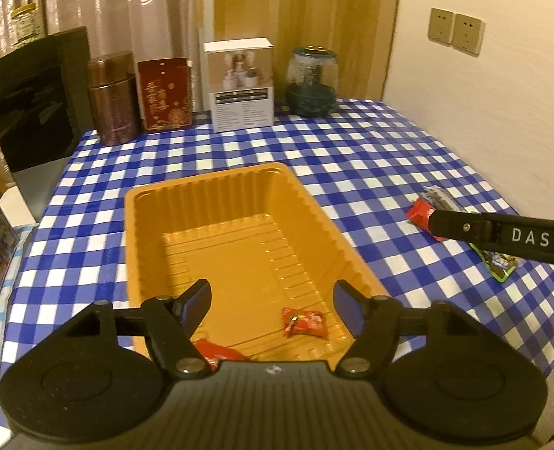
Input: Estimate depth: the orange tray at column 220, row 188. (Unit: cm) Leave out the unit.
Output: 35
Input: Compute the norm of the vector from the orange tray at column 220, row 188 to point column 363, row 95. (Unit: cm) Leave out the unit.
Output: 62
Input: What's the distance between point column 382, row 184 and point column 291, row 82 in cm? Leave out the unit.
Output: 32
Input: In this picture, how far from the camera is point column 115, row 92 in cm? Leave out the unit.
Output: 46
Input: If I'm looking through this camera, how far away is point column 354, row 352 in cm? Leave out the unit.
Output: 7
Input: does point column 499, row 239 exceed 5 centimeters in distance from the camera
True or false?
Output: true
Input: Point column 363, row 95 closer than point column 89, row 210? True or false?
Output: false
